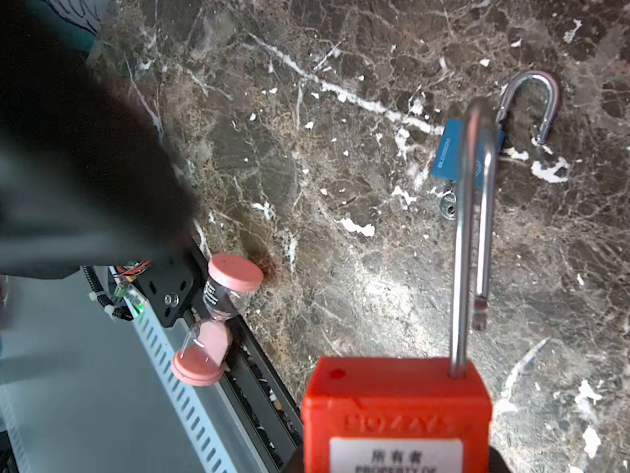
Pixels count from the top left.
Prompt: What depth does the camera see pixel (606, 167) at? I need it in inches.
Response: It's roughly 6.9 in from the lens.

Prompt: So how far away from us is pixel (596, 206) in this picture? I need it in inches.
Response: That's 7.0 in.

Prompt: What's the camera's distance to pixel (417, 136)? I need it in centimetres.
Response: It's about 25.2 cm away.

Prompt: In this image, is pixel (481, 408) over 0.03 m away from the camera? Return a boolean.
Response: true

